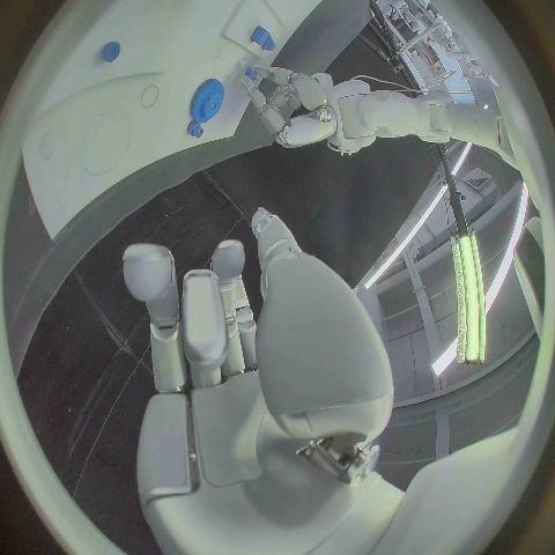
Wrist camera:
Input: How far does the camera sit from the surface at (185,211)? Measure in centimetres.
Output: Roughly 72.4 cm.
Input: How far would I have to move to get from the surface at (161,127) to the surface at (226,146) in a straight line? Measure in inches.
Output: 8.9 in
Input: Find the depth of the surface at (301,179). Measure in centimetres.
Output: Roughly 79.1 cm.
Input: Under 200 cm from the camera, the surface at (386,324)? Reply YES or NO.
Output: NO.
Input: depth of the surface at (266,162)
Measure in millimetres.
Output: It's 758 mm away.
